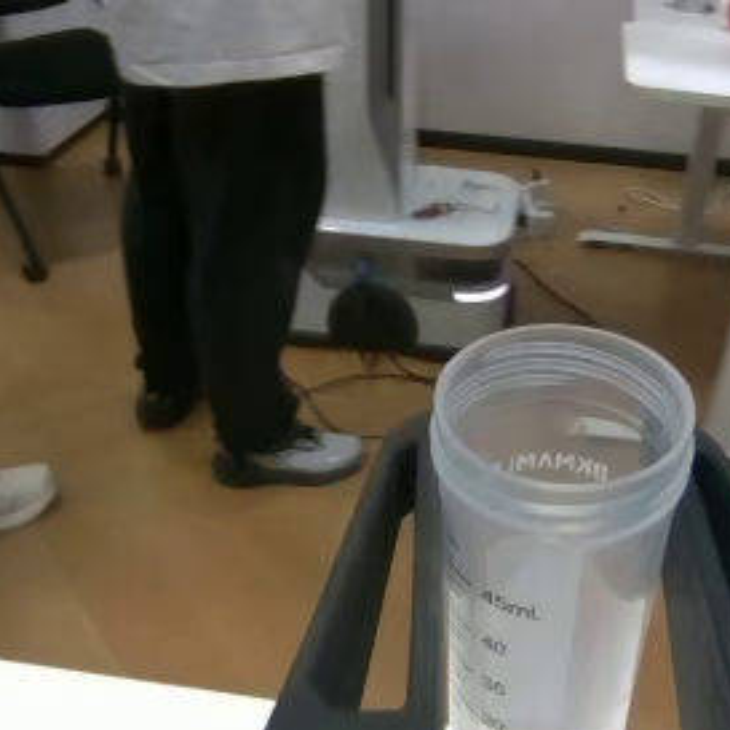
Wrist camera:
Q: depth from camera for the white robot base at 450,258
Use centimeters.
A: 179.9 centimetres
